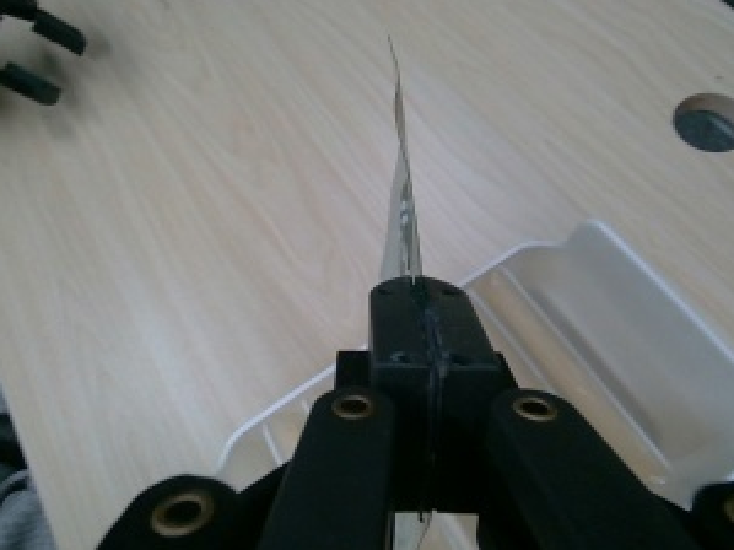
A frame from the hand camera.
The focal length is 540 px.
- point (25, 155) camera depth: 0.462 metres
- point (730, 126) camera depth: 0.373 metres
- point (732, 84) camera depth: 0.377 metres
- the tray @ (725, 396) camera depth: 0.272 metres
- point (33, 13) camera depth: 0.441 metres
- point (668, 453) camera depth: 0.299 metres
